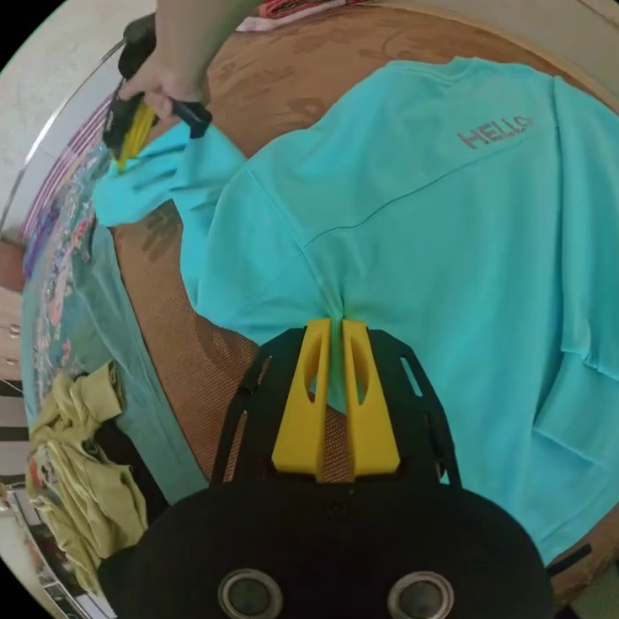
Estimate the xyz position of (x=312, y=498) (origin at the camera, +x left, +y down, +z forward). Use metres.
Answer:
(0.001, 0.045, 0.046)

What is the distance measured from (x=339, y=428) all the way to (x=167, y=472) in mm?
200

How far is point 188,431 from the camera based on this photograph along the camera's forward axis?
192 mm

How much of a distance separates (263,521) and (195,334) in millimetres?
200

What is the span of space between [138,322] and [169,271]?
0.240ft

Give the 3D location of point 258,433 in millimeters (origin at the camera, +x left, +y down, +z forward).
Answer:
(17, 39, 69)

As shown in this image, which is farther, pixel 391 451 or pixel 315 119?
pixel 315 119

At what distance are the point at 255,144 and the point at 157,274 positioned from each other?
0.650 ft

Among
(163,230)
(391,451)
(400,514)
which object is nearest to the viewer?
(400,514)

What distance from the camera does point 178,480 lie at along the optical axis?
0.607ft

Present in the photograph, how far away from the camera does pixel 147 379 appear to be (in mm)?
223

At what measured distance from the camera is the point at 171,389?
20.9cm

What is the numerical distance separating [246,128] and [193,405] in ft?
1.154

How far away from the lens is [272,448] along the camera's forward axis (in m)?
0.064

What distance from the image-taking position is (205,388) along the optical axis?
0.644 ft

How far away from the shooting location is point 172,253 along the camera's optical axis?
0.256 m

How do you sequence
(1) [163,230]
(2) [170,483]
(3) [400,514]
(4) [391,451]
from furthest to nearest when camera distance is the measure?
(1) [163,230], (2) [170,483], (4) [391,451], (3) [400,514]

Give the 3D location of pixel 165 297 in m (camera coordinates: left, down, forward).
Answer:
(0.161, -0.015, 0.241)

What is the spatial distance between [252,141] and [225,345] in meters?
0.256

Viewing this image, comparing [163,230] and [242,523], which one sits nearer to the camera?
[242,523]

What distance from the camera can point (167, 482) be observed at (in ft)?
0.620

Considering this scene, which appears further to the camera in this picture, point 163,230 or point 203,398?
point 163,230

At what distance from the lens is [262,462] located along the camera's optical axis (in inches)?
2.38
